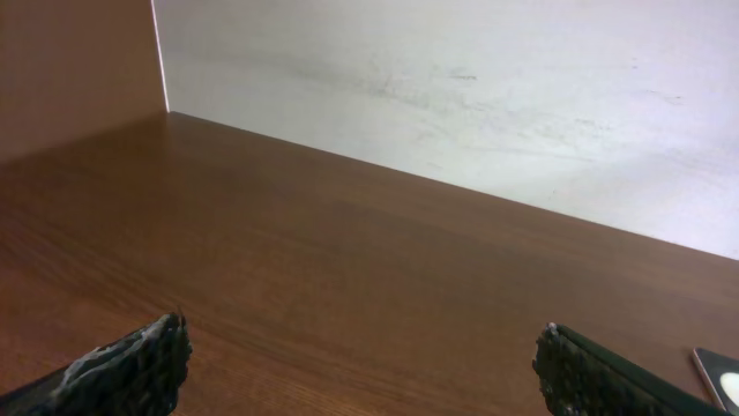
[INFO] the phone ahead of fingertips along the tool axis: 18 cm.
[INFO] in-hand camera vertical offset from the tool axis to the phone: 21 cm down.
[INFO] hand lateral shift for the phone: 33 cm right.
